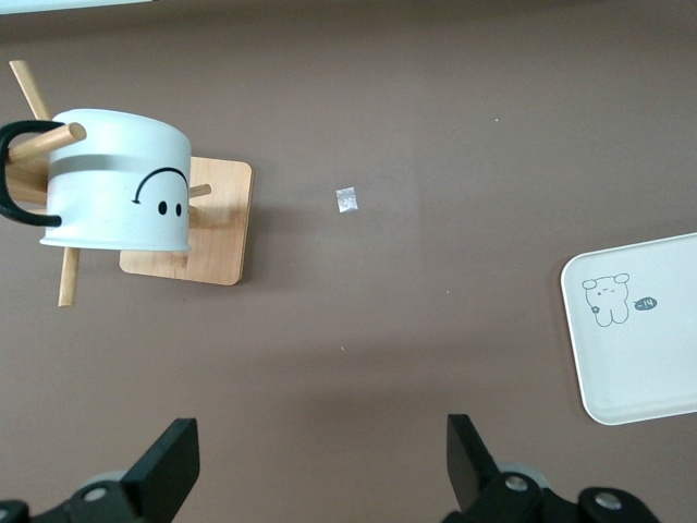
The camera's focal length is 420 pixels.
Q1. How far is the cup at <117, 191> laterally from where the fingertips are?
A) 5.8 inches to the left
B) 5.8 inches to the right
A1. A

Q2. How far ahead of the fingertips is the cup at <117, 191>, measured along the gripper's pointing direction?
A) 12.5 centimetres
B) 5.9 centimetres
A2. A

